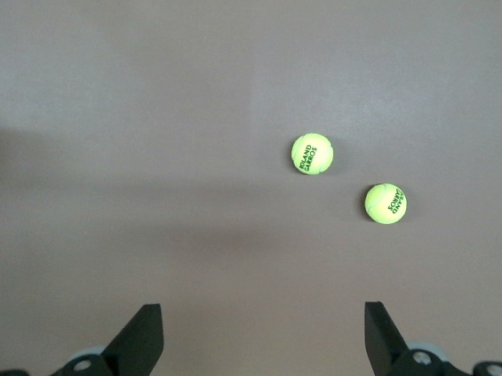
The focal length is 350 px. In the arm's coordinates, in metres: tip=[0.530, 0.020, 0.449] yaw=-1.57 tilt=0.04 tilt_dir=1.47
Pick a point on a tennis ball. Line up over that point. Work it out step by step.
Tennis ball: pixel (313, 151)
Where the gripper would land: (289, 188)
Gap right in the image: about 0.040 m
Gap up in the image: about 0.067 m
Image right, in the arm's axes = (cos(yaw), sin(yaw)) = (cos(-1.57), sin(-1.57)) = (0.001, -1.000)
Image up, in the arm's axes = (-sin(yaw), cos(yaw)) = (1.000, 0.001)
Move = gap right * image right + gap up * image up = 0.040 * (0.001, -1.000) + 0.067 * (1.000, 0.001) = (0.067, -0.040) m
Target = tip + move = (0.530, 0.020) + (0.067, -0.040) = (0.597, -0.020) m
Distance to move = sqrt(0.067^2 + (-0.040)^2) = 0.078 m
Lined up before moving (within 0.02 m)? 0.078 >= 0.02, so no
